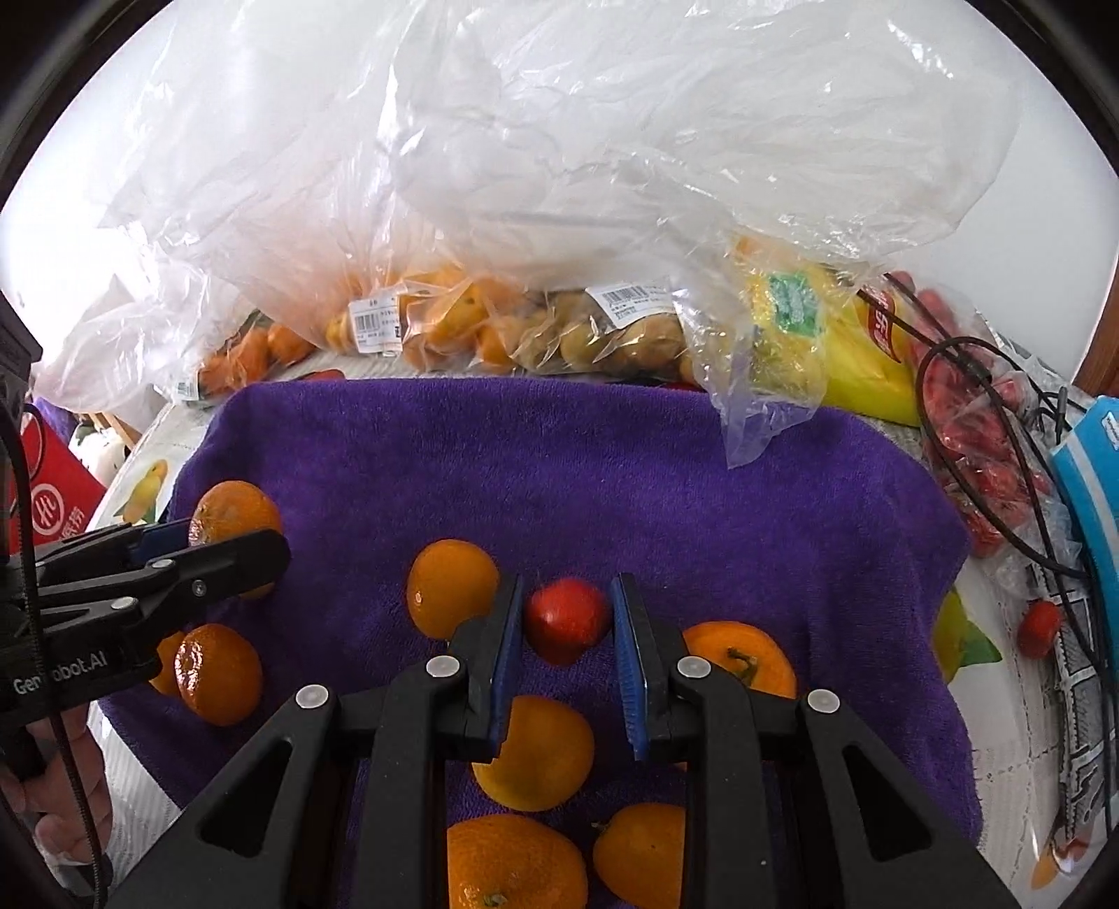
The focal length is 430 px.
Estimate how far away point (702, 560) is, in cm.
15.0
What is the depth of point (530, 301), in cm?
22.7
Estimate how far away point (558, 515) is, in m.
0.170
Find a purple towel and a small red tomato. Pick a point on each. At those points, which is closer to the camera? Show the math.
Purple towel: pixel (833, 544), depth ≈ 13.2 cm
Small red tomato: pixel (565, 613), depth ≈ 10.4 cm
Compare the depths: 10.4 < 13.2
Closer to the camera: small red tomato
